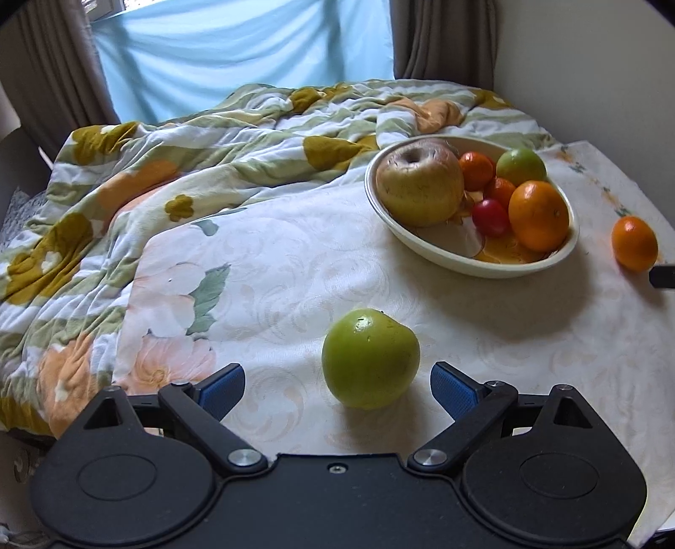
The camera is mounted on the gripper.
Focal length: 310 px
Question: How much distance separates the camera from the large yellow-brown apple at x=420, y=184? No need to be exact.
Answer: 20 cm

Question: How much distance separates the camera from the cream bowl at x=439, y=251? No need to be exact.
Answer: 20 cm

Question: How much distance separates the camera from the surface at x=403, y=74? No need to be exact.
Answer: 113 cm

Question: How much distance separates the camera from the surface at x=252, y=337? No need to be exact.
Answer: 21 cm

Question: How much distance separates the camera from the green apple at x=370, y=358? No need to be exact.
Answer: 15 cm

Question: How much distance separates the camera from the greenish apple at x=521, y=166? No need to be exact.
Answer: 23 cm

Question: From where this photo was taken, how far away is the surface at x=546, y=375? No need to be exact.
Answer: 17 cm

Question: what depth is the surface at x=282, y=194 at
No need to be exact.
Answer: 62 cm

